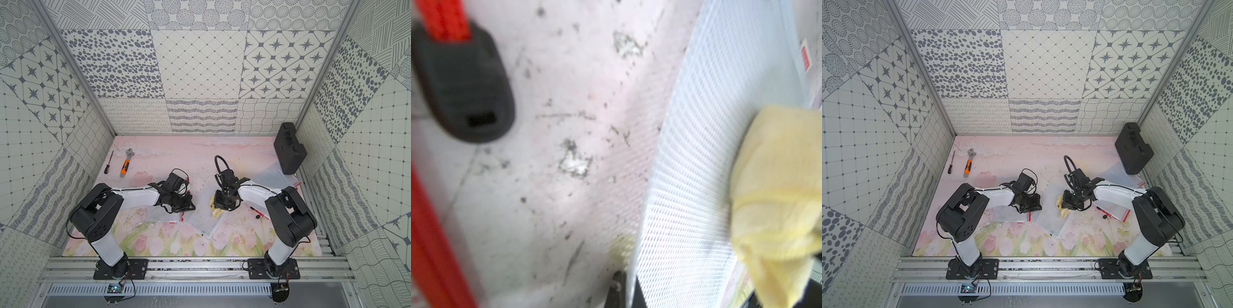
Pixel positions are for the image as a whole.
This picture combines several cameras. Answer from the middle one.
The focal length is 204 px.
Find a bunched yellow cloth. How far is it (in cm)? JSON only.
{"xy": [784, 192], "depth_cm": 10.1}
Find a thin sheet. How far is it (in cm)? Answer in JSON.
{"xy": [699, 179], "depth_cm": 10.7}
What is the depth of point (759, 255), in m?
0.121
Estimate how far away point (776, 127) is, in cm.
11.1
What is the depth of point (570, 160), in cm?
6.1
